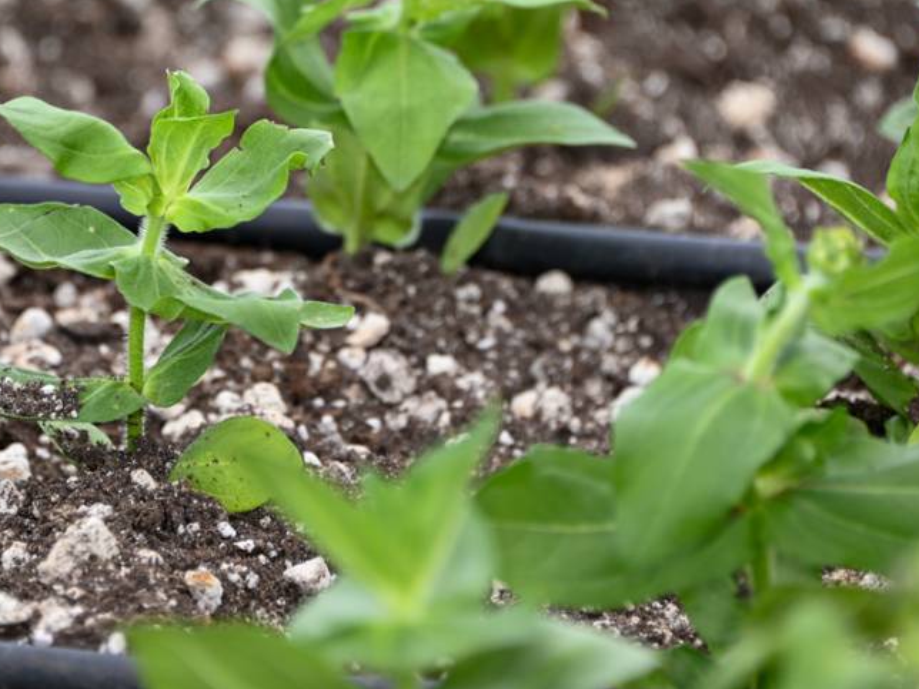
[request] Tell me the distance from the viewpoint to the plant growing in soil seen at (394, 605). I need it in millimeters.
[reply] 612 mm.
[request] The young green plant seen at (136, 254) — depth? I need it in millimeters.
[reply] 745 mm.
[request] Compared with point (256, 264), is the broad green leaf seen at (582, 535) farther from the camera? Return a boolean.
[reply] False
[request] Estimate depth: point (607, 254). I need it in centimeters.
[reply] 90.8 cm.
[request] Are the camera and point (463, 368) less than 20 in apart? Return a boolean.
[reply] False
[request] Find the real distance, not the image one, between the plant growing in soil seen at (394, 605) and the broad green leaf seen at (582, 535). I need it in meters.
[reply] 0.088 m.
